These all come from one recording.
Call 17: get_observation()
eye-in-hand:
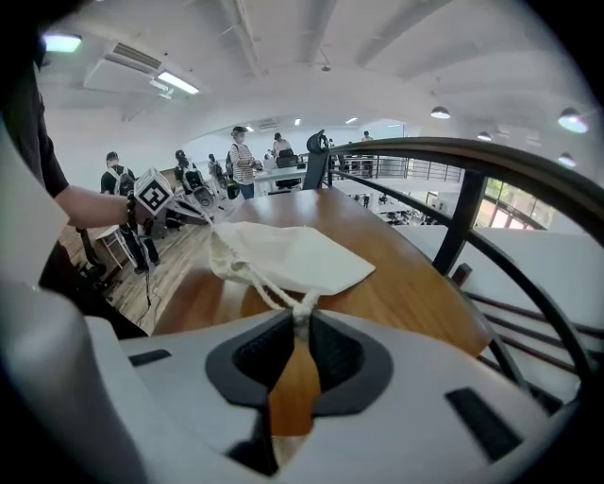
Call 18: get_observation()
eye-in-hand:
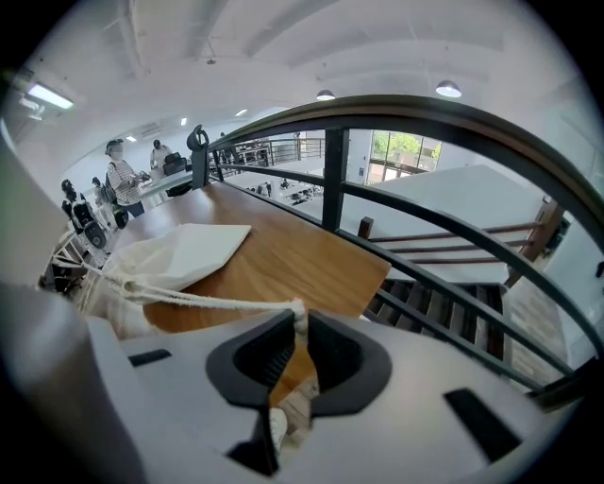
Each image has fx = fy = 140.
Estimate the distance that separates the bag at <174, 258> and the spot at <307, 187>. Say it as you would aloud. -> Two hundred twenty-five inches.
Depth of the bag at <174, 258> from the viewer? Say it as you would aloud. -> Ten inches.
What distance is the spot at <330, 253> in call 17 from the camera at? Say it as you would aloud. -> Thirteen inches.
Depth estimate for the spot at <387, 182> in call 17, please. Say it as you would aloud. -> One hundred sixty-five inches.
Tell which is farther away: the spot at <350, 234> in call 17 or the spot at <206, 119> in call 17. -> The spot at <206, 119> in call 17.
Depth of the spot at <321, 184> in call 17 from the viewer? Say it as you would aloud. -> Forty inches.
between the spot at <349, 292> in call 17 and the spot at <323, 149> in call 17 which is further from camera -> The spot at <323, 149> in call 17.
